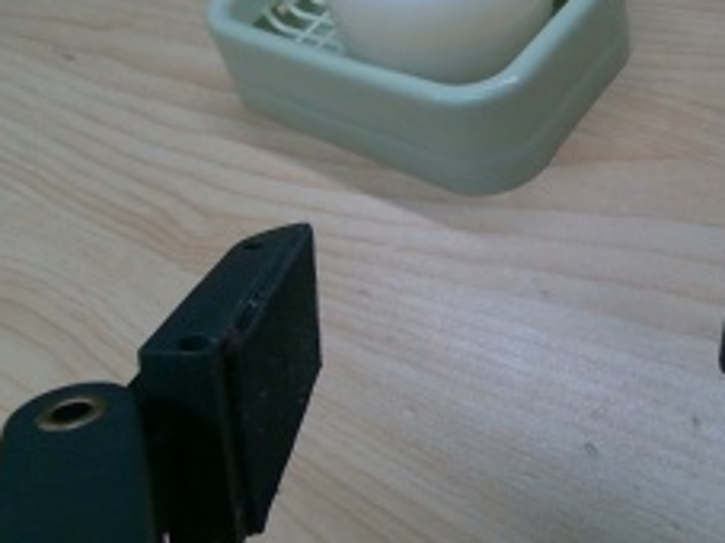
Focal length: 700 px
Which object, the soap dish at [461, 132] or pixel [247, 276], has more distance to the camera?

The soap dish at [461, 132].

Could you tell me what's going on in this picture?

A dark gripper finger reaches over a pale wood-grain surface towards a light green container holding a smooth white object.

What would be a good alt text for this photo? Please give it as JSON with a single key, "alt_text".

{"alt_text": "Close view of a black gripper finger above a wood-grain tabletop, with a pale green dish holding a white object behind it"}

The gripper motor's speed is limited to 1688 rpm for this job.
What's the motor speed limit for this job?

The gripper motor is limited to 1688 rpm.

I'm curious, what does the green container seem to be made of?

Smooth, glossy plastic

